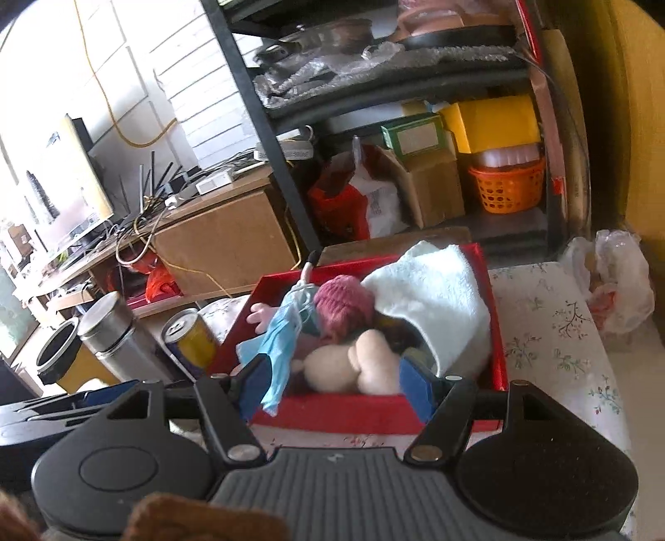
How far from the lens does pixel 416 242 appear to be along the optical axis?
499mm

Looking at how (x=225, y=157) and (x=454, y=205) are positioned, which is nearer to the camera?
(x=454, y=205)

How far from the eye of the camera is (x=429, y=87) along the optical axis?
1.449 ft

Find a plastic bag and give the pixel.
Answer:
(615, 283)

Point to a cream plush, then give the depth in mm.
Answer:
(349, 366), 228 mm

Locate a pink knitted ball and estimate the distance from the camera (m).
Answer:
(345,304), 0.255 m

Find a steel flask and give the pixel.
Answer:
(116, 337)

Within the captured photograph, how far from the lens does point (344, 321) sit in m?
0.25

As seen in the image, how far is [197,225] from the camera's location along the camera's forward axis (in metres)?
0.71

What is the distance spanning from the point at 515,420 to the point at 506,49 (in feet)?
1.92

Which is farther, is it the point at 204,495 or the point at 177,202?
the point at 177,202

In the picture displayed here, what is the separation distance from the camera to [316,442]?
0.900 feet

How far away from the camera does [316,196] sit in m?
0.66

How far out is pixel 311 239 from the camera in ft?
2.25

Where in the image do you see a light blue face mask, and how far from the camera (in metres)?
(283, 354), 0.240 metres

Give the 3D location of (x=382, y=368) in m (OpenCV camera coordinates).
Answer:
(0.034, 0.056, 0.212)

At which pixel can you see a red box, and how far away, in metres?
(374, 416), 0.233 metres

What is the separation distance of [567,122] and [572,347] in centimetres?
43.4

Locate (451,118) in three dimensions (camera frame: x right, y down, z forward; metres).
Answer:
(0.250, -0.364, 0.558)

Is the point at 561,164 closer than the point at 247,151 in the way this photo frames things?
Yes

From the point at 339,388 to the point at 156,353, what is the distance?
0.20 m

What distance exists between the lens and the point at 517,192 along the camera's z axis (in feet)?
2.02

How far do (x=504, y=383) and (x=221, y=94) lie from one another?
3.268 ft
